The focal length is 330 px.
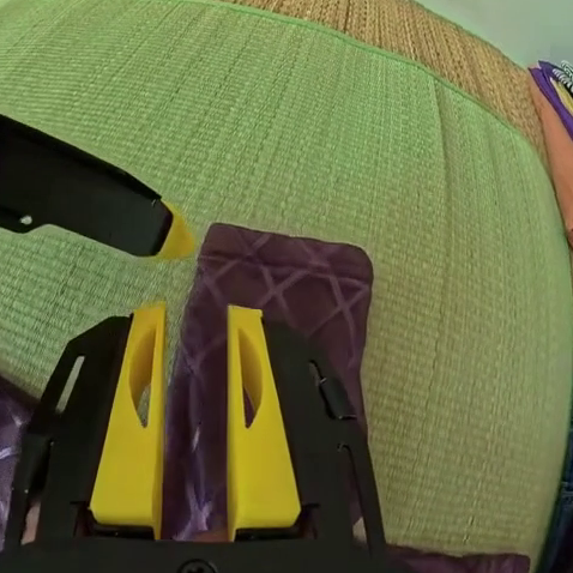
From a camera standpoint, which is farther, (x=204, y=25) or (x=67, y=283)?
(x=204, y=25)

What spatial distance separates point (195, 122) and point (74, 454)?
0.747 ft

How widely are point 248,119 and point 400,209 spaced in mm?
126

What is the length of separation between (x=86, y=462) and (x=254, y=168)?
20.1 centimetres

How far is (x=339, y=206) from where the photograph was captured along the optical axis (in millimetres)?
224

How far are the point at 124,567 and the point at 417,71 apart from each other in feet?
1.438

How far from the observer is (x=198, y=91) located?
236mm

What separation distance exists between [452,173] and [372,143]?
7.7 centimetres

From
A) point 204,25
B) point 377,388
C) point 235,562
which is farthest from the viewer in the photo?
point 204,25

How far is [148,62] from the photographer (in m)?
0.239

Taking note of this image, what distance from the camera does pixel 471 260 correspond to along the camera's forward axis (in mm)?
240

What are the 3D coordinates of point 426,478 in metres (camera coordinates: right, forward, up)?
(0.088, 0.173, -0.107)

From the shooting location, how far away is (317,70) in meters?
0.280

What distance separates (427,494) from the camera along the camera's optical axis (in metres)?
0.170

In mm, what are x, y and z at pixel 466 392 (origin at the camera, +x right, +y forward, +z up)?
(120, 201, -63)

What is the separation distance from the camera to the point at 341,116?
26.0 cm

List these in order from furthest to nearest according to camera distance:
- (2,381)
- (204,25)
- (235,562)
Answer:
(204,25), (2,381), (235,562)

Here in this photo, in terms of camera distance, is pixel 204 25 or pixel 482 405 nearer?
pixel 482 405

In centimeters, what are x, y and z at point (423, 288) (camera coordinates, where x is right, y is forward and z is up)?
(9.1, 21.8, 0.0)

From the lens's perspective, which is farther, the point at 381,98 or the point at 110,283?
the point at 381,98

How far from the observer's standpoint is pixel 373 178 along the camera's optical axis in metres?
0.242

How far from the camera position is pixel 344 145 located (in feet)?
0.810

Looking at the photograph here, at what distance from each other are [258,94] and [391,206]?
0.133 metres
